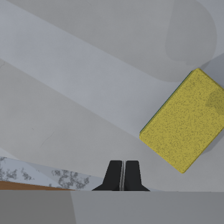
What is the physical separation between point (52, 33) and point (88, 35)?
0.038 m

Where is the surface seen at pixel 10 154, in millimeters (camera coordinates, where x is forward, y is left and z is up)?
(255, 112, -47)

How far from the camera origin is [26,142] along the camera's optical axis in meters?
0.251

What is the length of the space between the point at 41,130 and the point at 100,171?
79 millimetres

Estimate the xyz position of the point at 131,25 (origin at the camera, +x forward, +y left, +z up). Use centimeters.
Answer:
(22.2, -2.0, 9.1)

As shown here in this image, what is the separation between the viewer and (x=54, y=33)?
0.235 m

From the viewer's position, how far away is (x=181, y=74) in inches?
8.60

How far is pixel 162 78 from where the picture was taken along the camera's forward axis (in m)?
0.222

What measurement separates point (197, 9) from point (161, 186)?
0.195m

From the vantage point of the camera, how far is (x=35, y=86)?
0.244 m

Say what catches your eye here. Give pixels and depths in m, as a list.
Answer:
- sponge (190,120): 0.197 m

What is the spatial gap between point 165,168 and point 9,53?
8.26 inches

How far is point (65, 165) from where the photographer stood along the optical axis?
247 mm

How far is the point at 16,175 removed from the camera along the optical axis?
0.848 feet

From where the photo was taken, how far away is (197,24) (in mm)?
212
